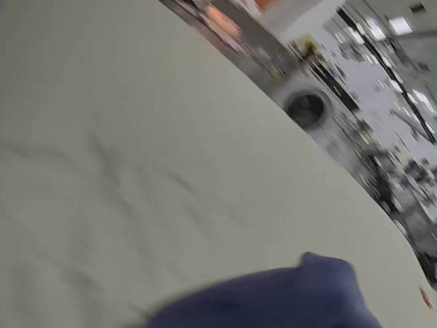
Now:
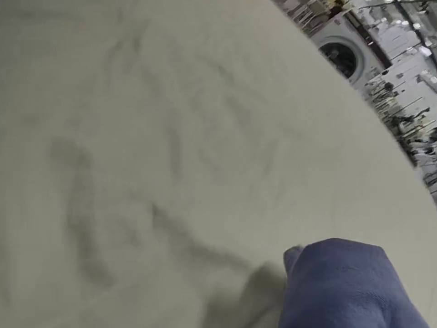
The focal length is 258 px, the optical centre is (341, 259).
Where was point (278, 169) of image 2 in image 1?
[230, 257]
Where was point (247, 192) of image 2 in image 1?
[205, 283]
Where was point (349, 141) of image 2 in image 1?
[303, 206]
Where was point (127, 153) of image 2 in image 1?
[118, 269]
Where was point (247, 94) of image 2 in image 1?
[204, 191]
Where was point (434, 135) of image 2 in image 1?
[409, 167]
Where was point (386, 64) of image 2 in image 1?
[353, 106]
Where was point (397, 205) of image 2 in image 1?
[355, 256]
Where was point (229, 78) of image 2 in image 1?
[187, 178]
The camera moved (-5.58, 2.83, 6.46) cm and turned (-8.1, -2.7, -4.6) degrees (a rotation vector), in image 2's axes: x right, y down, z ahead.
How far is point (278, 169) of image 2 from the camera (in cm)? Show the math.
Match in image 1: (230, 257)
Lens distortion: too large to triangulate
Estimated depth ≈ 21.8 cm
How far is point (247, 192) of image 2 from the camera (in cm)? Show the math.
Match in image 1: (205, 283)
Lens distortion: too large to triangulate
Estimated depth ≈ 17.4 cm
